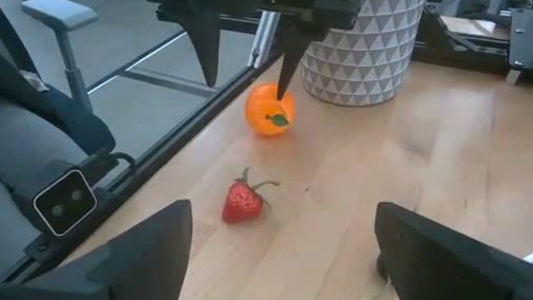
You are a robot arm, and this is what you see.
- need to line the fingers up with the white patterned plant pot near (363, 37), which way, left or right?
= right
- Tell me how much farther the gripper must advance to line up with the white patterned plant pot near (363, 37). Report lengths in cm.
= 27.9
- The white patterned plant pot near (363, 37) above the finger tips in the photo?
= yes
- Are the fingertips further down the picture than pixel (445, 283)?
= no
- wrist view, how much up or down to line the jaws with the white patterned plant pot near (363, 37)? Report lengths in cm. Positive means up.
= +5.8
